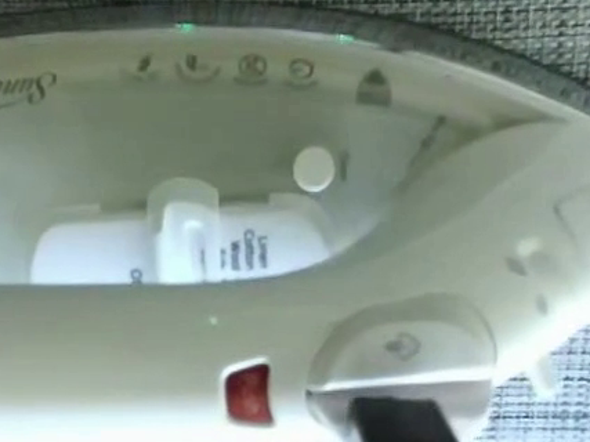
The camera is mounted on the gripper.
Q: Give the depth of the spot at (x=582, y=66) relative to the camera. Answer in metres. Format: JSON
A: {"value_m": 0.281}
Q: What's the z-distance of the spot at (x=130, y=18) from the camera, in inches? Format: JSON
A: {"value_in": 10.5}
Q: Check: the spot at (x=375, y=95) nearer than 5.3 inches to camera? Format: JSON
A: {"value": false}
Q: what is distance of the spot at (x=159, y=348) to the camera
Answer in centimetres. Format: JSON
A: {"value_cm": 17.7}
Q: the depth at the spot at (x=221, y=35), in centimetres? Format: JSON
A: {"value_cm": 24.4}
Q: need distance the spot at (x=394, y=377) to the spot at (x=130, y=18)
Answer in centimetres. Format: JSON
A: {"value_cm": 13.5}
